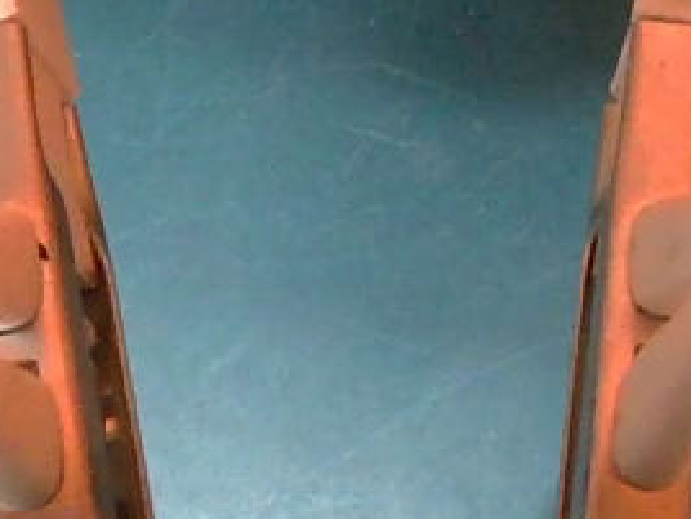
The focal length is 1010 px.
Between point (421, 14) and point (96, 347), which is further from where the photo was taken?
point (421, 14)

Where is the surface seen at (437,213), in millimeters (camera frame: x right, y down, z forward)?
(14, -7, 159)

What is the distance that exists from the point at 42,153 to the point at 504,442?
112 mm

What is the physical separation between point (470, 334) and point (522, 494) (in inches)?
1.16

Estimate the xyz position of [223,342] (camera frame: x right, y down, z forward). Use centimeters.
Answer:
(-2.0, 1.4, 16.6)

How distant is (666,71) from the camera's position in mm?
73

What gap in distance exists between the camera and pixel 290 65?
15.6 centimetres

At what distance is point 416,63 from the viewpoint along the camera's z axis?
155mm

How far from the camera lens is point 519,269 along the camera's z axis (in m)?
0.160

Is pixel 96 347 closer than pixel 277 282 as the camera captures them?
Yes

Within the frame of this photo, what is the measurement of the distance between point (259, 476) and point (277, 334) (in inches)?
1.01

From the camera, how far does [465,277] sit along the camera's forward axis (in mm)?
161

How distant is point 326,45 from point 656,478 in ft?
0.342

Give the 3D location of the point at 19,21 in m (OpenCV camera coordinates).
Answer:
(-0.025, -0.018, 0.076)

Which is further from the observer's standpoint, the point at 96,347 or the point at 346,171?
the point at 346,171

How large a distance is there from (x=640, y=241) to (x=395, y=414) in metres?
0.104

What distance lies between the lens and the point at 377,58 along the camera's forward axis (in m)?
0.155

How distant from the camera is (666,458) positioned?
0.064 meters

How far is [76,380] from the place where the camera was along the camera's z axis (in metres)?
0.069

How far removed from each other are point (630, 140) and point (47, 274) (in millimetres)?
42

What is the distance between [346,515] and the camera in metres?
0.172
